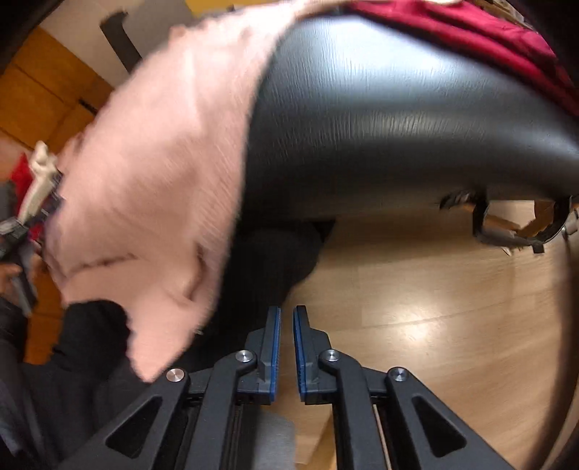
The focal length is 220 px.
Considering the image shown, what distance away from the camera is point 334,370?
74 millimetres

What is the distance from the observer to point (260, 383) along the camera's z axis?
0.07m

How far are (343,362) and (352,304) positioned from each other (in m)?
0.15

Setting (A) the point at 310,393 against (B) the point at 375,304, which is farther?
(B) the point at 375,304

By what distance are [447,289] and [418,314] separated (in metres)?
0.04

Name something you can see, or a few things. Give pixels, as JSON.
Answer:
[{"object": "pink sweater", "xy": [156, 181]}]

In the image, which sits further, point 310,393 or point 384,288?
point 384,288

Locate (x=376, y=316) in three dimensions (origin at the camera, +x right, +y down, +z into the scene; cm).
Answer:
(9.4, 6.6, 20.8)

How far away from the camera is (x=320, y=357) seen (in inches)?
3.18

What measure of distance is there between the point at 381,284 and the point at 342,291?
0.04m

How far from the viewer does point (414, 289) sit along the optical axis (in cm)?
20.4

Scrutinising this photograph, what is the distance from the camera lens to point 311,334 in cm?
10.0

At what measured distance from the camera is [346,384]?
0.212 feet

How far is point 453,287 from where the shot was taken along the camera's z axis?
0.617ft

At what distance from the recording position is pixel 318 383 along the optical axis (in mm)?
72

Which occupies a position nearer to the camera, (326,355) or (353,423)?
(353,423)

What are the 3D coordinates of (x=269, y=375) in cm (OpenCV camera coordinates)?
(-0.5, 4.3, 6.9)

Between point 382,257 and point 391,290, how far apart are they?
0.125ft
